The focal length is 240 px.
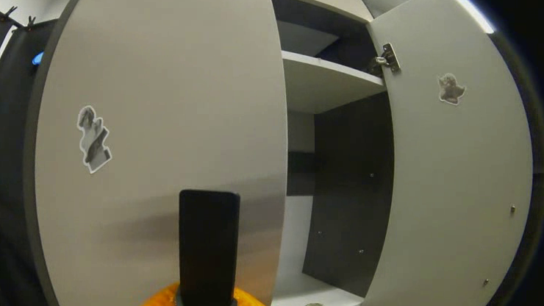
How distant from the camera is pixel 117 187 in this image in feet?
0.474

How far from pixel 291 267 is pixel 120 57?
0.576m

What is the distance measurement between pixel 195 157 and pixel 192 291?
0.113 meters

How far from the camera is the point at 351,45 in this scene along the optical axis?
0.400m

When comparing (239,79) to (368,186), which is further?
(368,186)

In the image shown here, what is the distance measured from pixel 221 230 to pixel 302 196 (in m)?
0.434

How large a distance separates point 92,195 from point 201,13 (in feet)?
0.717

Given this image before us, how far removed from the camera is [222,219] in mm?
126

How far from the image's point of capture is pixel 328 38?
43.9cm

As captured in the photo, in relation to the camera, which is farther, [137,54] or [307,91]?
[307,91]

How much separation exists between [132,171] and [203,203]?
7.0 centimetres

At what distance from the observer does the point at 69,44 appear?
0.139 meters

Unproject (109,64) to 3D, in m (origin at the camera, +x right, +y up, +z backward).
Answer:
(-0.127, 0.091, -0.150)

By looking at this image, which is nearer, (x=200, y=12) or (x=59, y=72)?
(x=59, y=72)

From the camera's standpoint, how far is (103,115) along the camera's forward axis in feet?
0.477

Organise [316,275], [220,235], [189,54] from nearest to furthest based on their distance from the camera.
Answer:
[220,235], [189,54], [316,275]

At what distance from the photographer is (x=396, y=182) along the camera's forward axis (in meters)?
0.324

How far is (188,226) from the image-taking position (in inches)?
4.81

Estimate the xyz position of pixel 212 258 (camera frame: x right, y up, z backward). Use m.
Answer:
(-0.032, -0.070, -0.121)

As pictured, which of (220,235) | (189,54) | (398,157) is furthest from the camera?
(398,157)

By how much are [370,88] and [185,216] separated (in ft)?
1.166

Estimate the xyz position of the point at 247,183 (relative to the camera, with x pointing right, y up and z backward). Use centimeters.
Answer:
(-1.9, -2.7, -18.3)

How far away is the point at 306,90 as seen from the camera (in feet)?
1.272
